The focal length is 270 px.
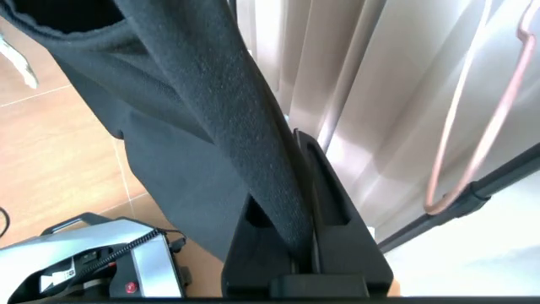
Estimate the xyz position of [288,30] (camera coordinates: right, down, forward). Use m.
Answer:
(0.076, -0.440, 0.959)

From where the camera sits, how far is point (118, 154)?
4.173 feet

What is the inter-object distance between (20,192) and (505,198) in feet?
5.38

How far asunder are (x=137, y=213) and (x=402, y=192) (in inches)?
40.32

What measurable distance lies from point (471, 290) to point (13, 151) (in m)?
1.85

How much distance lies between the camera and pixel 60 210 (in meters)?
1.12

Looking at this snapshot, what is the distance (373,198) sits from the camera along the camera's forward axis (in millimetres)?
927

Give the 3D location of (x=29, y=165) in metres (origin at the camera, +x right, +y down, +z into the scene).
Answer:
(-1.085, 0.049, 1.218)

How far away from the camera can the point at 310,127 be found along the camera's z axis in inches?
46.91

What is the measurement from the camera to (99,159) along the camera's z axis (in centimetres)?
125.1

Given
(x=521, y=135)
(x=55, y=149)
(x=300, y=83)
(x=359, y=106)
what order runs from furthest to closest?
(x=55, y=149), (x=300, y=83), (x=359, y=106), (x=521, y=135)

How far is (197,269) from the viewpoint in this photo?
1.06 m

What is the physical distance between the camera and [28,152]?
1.25m

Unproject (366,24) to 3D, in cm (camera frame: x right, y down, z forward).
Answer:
(22.8, -29.5, 61.0)

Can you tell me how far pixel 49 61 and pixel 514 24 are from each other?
2.03 meters

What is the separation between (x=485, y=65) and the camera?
0.43 metres

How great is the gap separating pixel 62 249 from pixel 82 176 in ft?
1.58

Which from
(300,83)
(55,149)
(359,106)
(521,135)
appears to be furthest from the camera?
(55,149)

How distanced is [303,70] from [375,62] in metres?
0.36

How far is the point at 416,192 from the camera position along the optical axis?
770 mm

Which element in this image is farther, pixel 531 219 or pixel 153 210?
pixel 153 210

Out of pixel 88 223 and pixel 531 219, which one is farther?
pixel 88 223

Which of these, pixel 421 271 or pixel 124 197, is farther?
pixel 124 197
